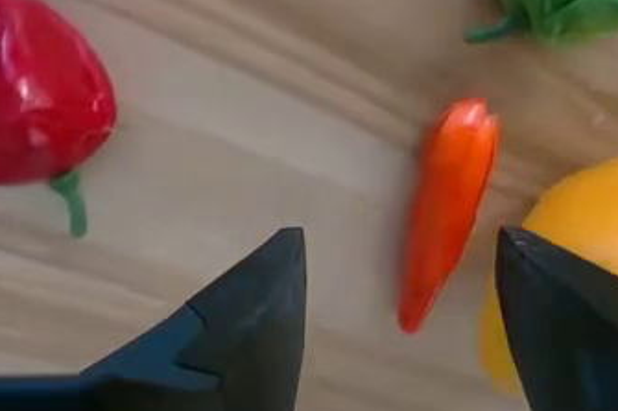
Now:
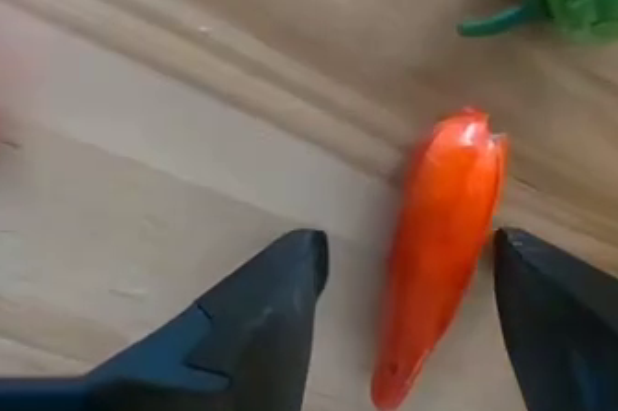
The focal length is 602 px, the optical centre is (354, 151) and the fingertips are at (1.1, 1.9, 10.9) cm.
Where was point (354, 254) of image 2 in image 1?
[382, 209]
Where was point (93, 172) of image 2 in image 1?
[188, 148]
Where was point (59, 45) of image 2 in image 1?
[166, 49]
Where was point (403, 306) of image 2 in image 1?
[421, 247]
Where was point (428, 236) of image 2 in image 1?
[441, 195]
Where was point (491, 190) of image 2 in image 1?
[488, 159]
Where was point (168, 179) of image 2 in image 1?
[243, 153]
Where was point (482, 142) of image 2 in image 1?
[481, 122]
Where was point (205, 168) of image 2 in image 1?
[271, 144]
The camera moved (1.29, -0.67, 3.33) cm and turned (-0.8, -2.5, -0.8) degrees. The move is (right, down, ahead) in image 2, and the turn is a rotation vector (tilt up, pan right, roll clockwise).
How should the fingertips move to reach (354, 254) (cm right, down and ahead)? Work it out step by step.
Match in image 1: (382, 209)
Lens distortion: small
Corrected for the turn = (382, 209) rotated by (0.8, 2.5, 0.8) degrees = (408, 201)
Disparity in x = 408 - 354 = 54 px
Pixels from centre = 408 - 354 = 54 px
Depth = (focal length * move right - pixels from centre * move ahead) / disparity = (602 * 1.29 - 54 * 3.33) / 54 = (776.58 - 179.82) / 54 = 596.76 / 54 = 11.1 cm
Right of the camera = (x - centre x) * depth / focal length = (354 - 354) * 11.1 / 602 = 0.0 cm
Down from the camera = (y - centre y) * depth / focal length = (254 - 151) * 11.1 / 602 = 1.9 cm
Offset = (right, down, depth) - fingertips = (0.0, 1.9, 11.1) - (1.1, 1.9, 10.9) = (-1.1, 0.0, 0.2) cm
Is that point where the fingertips would close? yes
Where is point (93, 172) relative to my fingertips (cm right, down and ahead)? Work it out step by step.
Match in image 1: (188, 148)
Lens distortion: small
Corrected for the turn = (188, 148) rotated by (0.8, 2.5, 0.8) degrees = (216, 138)
Disparity in x = 216 - 93 = 123 px
Pixels from centre = 216 - 354 = -138 px
Depth = (focal length * move right - pixels from centre * move ahead) / disparity = (602 * 1.29 - (-138) * 3.33) / 123 = (776.58 - (-459.54)) / 123 = 1236.12 / 123 = 10.0 cm
Right of the camera = (x - centre x) * depth / focal length = (93 - 354) * 10.0 / 602 = -4.3 cm
Down from the camera = (y - centre y) * depth / focal length = (172 - 151) * 10.0 / 602 = 0.3 cm
Offset = (right, down, depth) - fingertips = (-4.3, 0.3, 10.0) - (1.1, 1.9, 10.9) = (-5.4, -1.6, -0.9) cm
Is that point where the fingertips would close? no
